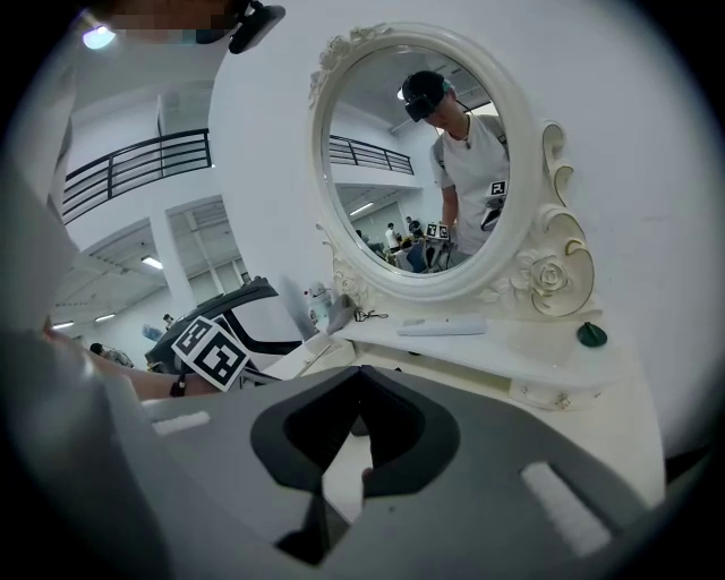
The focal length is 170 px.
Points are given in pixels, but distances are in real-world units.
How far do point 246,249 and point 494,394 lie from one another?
6.373 feet

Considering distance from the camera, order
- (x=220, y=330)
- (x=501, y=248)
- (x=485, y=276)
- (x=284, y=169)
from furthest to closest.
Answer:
(x=284, y=169) → (x=485, y=276) → (x=501, y=248) → (x=220, y=330)

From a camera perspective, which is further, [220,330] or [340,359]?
[340,359]

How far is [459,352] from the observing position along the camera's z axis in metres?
0.267

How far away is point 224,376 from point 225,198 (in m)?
2.267

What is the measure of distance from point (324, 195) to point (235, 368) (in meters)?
0.493

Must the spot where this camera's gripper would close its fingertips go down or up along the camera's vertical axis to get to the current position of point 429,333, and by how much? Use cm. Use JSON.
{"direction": "down", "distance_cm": 5.0}

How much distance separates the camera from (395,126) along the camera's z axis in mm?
3272

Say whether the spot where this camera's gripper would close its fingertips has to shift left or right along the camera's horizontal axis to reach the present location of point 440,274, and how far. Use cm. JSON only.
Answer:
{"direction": "right", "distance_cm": 18.2}

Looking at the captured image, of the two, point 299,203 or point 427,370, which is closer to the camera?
point 427,370

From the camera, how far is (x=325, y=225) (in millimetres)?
511

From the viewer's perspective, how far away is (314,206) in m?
0.527

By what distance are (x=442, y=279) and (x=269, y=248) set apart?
1028 millimetres

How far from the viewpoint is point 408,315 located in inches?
17.26

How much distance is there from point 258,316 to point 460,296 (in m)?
0.806

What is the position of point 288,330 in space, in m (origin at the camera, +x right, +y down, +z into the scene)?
(-0.392, 0.242, 0.844)

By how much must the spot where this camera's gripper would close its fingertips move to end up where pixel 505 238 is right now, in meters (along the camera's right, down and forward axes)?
(0.245, -0.129, 0.124)

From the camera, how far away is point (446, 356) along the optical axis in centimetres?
27.4

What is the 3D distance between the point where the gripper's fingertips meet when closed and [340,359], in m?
0.385

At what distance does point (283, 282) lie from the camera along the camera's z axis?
105.1cm

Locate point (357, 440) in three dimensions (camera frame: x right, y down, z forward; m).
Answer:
(-0.010, 0.287, 0.251)

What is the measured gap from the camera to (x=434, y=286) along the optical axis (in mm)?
354

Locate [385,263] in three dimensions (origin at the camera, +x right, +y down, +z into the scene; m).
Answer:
(0.064, -0.058, 0.470)

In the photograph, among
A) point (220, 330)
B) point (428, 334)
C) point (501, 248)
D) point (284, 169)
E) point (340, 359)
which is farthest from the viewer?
point (284, 169)

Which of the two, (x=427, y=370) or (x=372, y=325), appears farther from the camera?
(x=372, y=325)

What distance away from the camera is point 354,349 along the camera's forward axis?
19.08 inches

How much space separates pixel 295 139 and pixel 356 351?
2.396 ft
